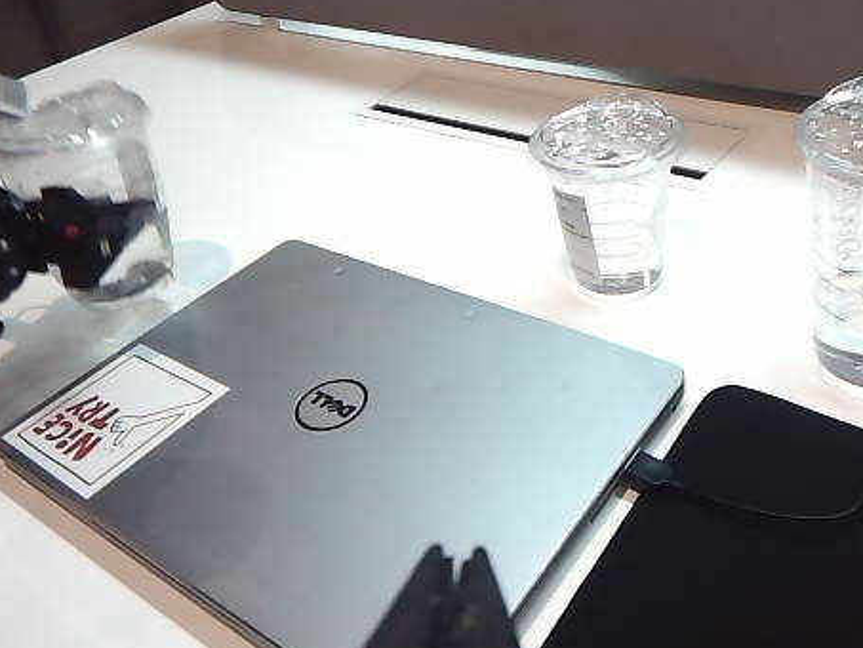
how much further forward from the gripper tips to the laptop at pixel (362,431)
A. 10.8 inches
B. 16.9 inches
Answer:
A.
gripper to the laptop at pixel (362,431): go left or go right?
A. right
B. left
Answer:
B.
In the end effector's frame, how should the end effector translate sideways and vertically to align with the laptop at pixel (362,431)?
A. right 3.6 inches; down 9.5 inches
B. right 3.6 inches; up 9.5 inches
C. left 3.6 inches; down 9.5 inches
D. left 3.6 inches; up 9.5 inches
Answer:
C.
